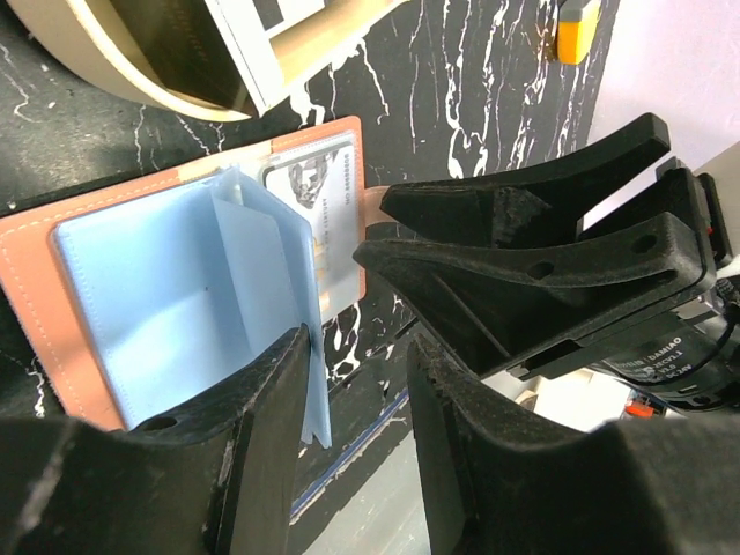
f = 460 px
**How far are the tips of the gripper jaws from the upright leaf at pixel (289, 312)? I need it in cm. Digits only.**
2.4

